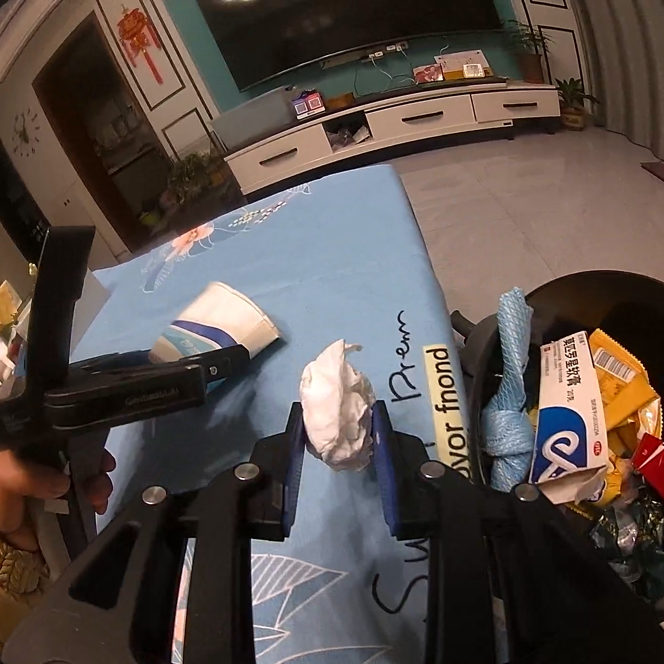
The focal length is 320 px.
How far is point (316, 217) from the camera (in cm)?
35.8
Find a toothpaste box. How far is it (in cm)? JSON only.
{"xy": [570, 408], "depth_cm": 13.5}
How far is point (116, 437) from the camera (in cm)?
22.7
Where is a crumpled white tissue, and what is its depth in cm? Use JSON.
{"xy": [338, 403], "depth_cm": 10.2}
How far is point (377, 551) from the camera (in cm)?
11.7
